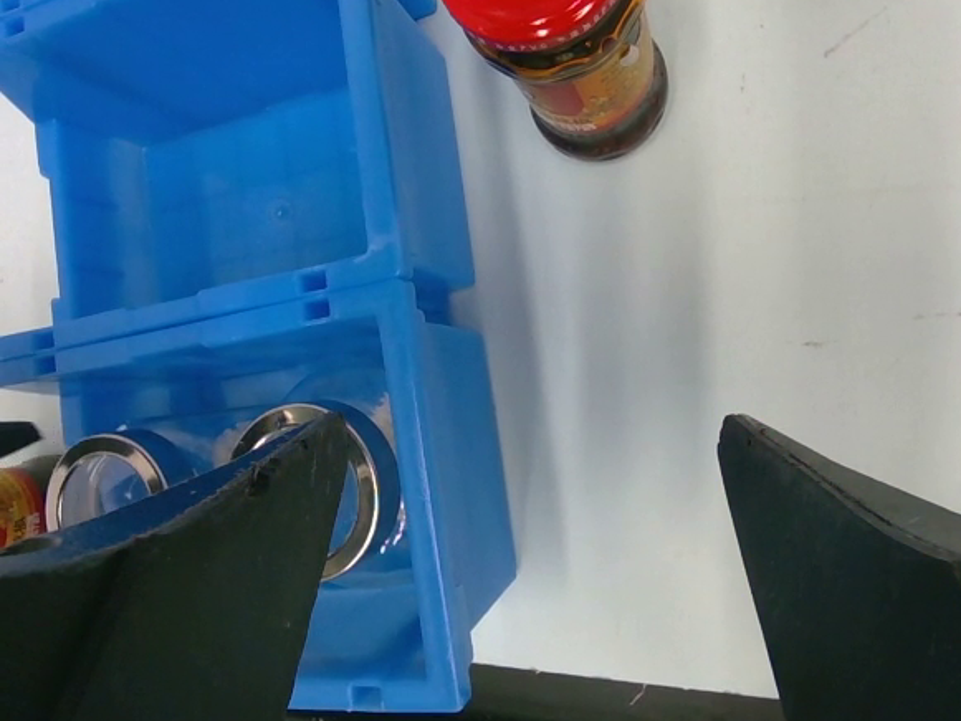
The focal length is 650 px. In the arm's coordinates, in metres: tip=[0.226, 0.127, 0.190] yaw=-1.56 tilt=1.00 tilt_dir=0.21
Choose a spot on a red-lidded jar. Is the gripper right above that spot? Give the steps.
Red-lidded jar: at (556, 19)
Where the gripper would land: (644, 413)
Gap right in the picture ≈ -0.003 m
Gap up in the picture ≈ 0.120 m
Picture right, in the arm's axes = (cos(yaw), sin(yaw)) = (cos(-1.56), sin(-1.56)) = (0.011, -1.000)
Picture up, in the arm's axes = (-sin(yaw), cos(yaw)) = (1.000, 0.011)
Move = gap right * picture right + gap up * picture up = -0.003 * (0.011, -1.000) + 0.120 * (1.000, 0.011) = (0.120, 0.004) m
Target = tip + move = (0.226, 0.127) + (0.120, 0.004) = (0.346, 0.131) m
Distance to move = sqrt(0.120^2 + 0.004^2) = 0.120 m
Lined up (within 0.02 m)? 0.120 >= 0.02, so no
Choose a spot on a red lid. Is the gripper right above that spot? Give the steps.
Red lid: at (516, 0)
Where the gripper would land: (644, 413)
Gap right in the picture ≈ -0.014 m
Gap up in the picture ≈ 0.126 m
Picture right, in the arm's axes = (cos(yaw), sin(yaw)) = (cos(-1.56), sin(-1.56)) = (0.011, -1.000)
Picture up, in the arm's axes = (-sin(yaw), cos(yaw)) = (1.000, 0.011)
Move = gap right * picture right + gap up * picture up = -0.014 * (0.011, -1.000) + 0.126 * (1.000, 0.011) = (0.126, 0.015) m
Target = tip + move = (0.226, 0.127) + (0.126, 0.015) = (0.352, 0.142) m
Distance to move = sqrt(0.126^2 + 0.015^2) = 0.127 m
Lined up (within 0.02 m)? 0.127 >= 0.02, so no
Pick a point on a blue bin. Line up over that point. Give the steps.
Blue bin: at (240, 109)
Where the gripper would land: (644, 413)
Gap right in the picture ≈ -0.225 m
Gap up in the picture ≈ 0.176 m
Picture right, in the arm's axes = (cos(yaw), sin(yaw)) = (cos(-1.56), sin(-1.56)) = (0.011, -1.000)
Picture up, in the arm's axes = (-sin(yaw), cos(yaw)) = (1.000, 0.011)
Move = gap right * picture right + gap up * picture up = -0.225 * (0.011, -1.000) + 0.176 * (1.000, 0.011) = (0.174, 0.227) m
Target = tip + move = (0.226, 0.127) + (0.174, 0.227) = (0.400, 0.354) m
Distance to move = sqrt(0.174^2 + 0.227^2) = 0.286 m
Lined up before the move (within 0.02 m)? 0.286 >= 0.02, so no
